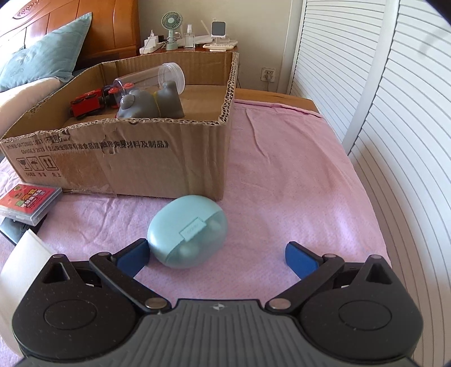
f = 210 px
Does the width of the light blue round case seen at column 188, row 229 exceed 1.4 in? yes
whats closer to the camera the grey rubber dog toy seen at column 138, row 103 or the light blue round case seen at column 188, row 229 light blue round case
